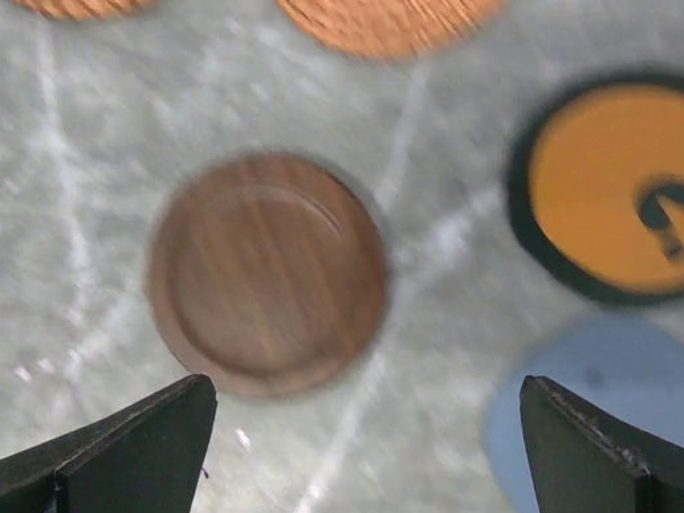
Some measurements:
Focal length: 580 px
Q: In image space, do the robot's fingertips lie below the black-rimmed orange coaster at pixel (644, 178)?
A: Yes.
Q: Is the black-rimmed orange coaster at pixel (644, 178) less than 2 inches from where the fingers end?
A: No.
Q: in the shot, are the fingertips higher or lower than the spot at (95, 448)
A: Higher.
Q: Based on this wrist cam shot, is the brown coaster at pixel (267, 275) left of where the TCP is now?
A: Yes.
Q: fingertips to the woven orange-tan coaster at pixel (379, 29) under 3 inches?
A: No.
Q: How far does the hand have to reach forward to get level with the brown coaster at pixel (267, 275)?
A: 2.6 inches forward.
